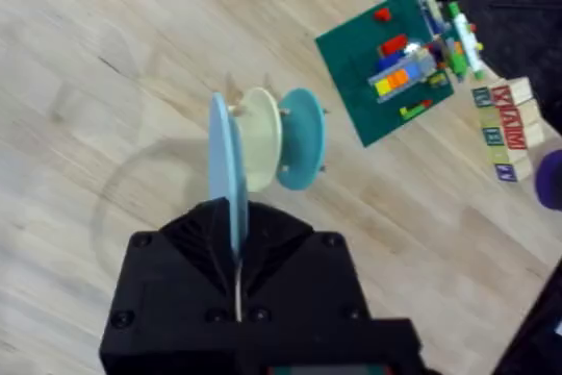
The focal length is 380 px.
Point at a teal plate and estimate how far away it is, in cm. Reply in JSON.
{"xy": [305, 135], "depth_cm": 40.8}
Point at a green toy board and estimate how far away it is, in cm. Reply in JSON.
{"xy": [354, 59], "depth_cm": 50.4}
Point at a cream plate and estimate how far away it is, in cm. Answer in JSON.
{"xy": [259, 154], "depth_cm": 40.7}
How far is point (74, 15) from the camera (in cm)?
42.7
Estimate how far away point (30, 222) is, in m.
0.435
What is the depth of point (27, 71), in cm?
42.1
